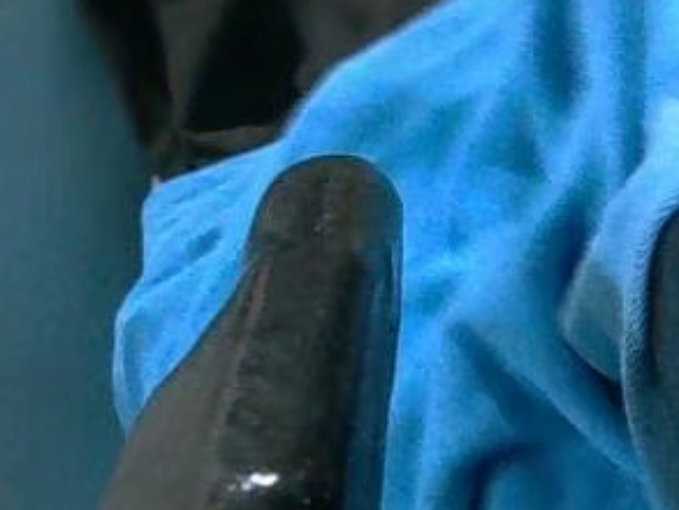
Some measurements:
Query: please estimate depth for the spot at pixel (476,105)
Give it in m. No need to be exact. Digits only.
Result: 0.18
Query: how far away is the spot at pixel (249,288) from the camera in this shot
Give it in m. No need to be exact. Digits only.
Result: 0.07
Query: Which of the spot at pixel (293,219) and the spot at pixel (478,314) is at the greater distance from the camera?
Result: spot at pixel (478,314)
Query: Next: the spot at pixel (460,355) or the spot at pixel (133,172), which is closer to the camera?
Result: spot at pixel (460,355)
